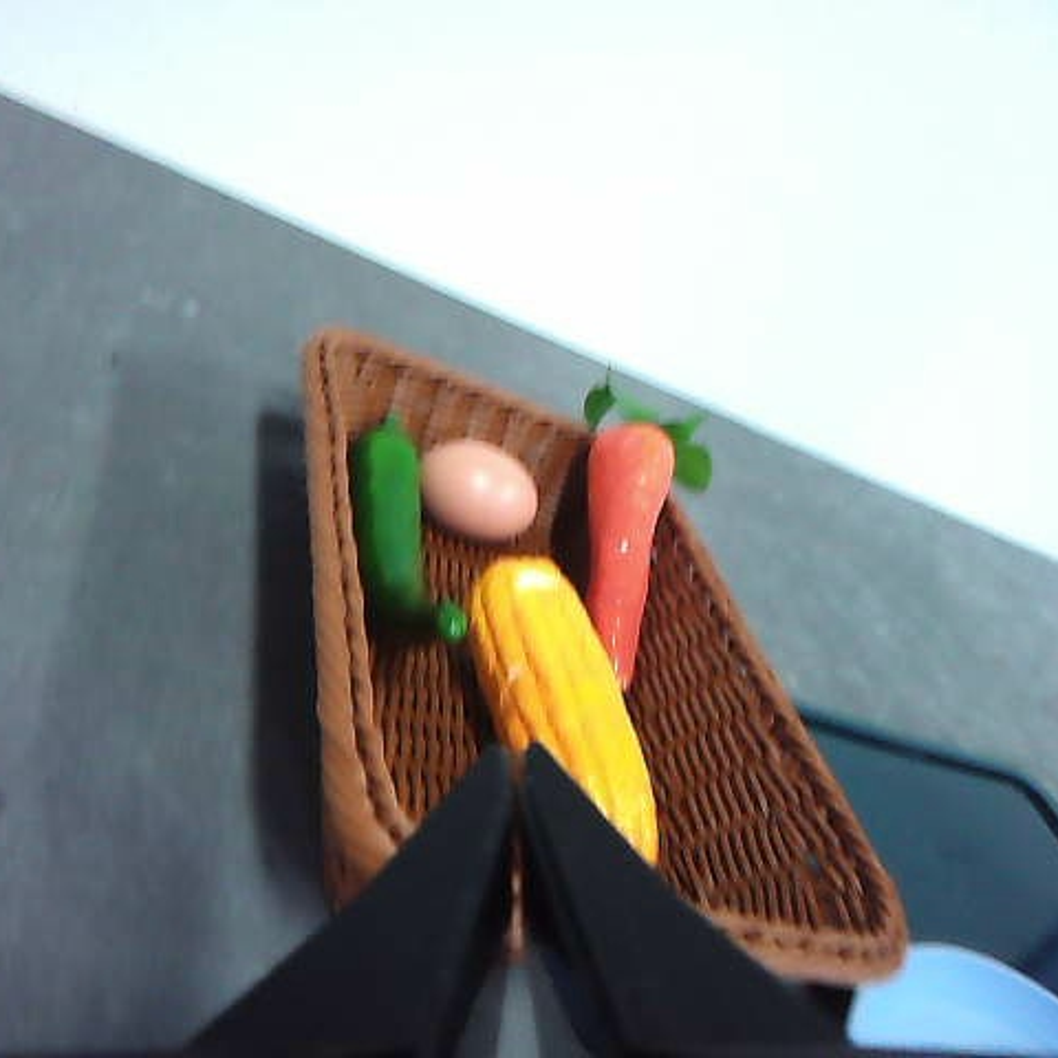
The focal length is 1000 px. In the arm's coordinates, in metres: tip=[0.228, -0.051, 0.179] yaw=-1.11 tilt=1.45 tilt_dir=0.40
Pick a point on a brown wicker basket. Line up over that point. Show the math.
Brown wicker basket: pixel (750, 858)
Spot straight below the gripper: below the image
Offset right in the image ≈ 0.158 m
Offset up in the image ≈ 0.164 m
Image right, in the arm's axes = (cos(yaw), sin(yaw)) = (cos(-1.11), sin(-1.11)) = (0.445, -0.896)
Image up, in the arm's axes = (-sin(yaw), cos(yaw)) = (0.896, 0.445)
Move = offset right × image right + offset up × image up = 0.158 × (0.445, -0.896) + 0.164 × (0.896, 0.445) = (0.217, -0.069) m
Goal = tip + move = (0.228, -0.051) + (0.217, -0.069) = (0.445, -0.120) m
Length of the move = √(0.217² + (-0.069)²) = 0.228 m
Lined up before the move (within 0.02 m)? 0.228 ≥ 0.02, so no
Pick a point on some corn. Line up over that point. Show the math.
Corn: pixel (563, 688)
Spot straight below the gripper: below the image
Offset right in the image ≈ 0.069 m
Offset up in the image ≈ 0.176 m
Image right, in the arm's axes = (cos(yaw), sin(yaw)) = (cos(-1.11), sin(-1.11)) = (0.445, -0.896)
Image up, in the arm's axes = (-sin(yaw), cos(yaw)) = (0.896, 0.445)
Move = offset right × image right + offset up × image up = 0.069 × (0.445, -0.896) + 0.176 × (0.896, 0.445) = (0.188, 0.016) m
Goal = tip + move = (0.228, -0.051) + (0.188, 0.016) = (0.416, -0.035) m
Length of the move = √(0.188² + 0.016²) = 0.189 m
Lined up before the move (within 0.02 m)? 0.189 ≥ 0.02, so no
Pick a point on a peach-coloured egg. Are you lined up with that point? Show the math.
Peach-coloured egg: pixel (479, 492)
Spot straight below the gripper: below the image
Offset right in the image ≈ 0.036 m
Offset up in the image ≈ 0.306 m
Image right, in the arm's axes = (cos(yaw), sin(yaw)) = (cos(-1.11), sin(-1.11)) = (0.445, -0.896)
Image up, in the arm's axes = (-sin(yaw), cos(yaw)) = (0.896, 0.445)
Move = offset right × image right + offset up × image up = 0.036 × (0.445, -0.896) + 0.306 × (0.896, 0.445) = (0.290, 0.104) m
Goal = tip + move = (0.228, -0.051) + (0.290, 0.104) = (0.518, 0.053) m
Length of the move = √(0.290² + 0.104²) = 0.308 m
Lined up (within 0.02 m)? 0.308 ≥ 0.02, so no
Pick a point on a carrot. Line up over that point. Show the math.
Carrot: pixel (627, 543)
Spot straight below the gripper: below the image
Offset right in the image ≈ 0.106 m
Offset up in the image ≈ 0.303 m
Image right, in the arm's axes = (cos(yaw), sin(yaw)) = (cos(-1.11), sin(-1.11)) = (0.445, -0.896)
Image up, in the arm's axes = (-sin(yaw), cos(yaw)) = (0.896, 0.445)
Move = offset right × image right + offset up × image up = 0.106 × (0.445, -0.896) + 0.303 × (0.896, 0.445) = (0.319, 0.040) m
Goal = tip + move = (0.228, -0.051) + (0.319, 0.040) = (0.547, -0.011) m
Length of the move = √(0.319² + 0.040²) = 0.321 m
Lined up before the move (within 0.02 m)? 0.321 ≥ 0.02, so no
